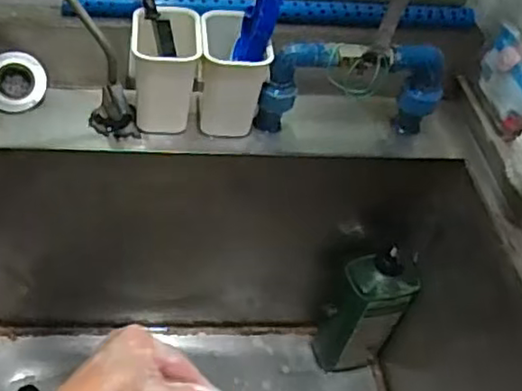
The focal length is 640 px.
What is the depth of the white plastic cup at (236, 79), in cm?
71.0
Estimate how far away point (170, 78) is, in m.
0.66
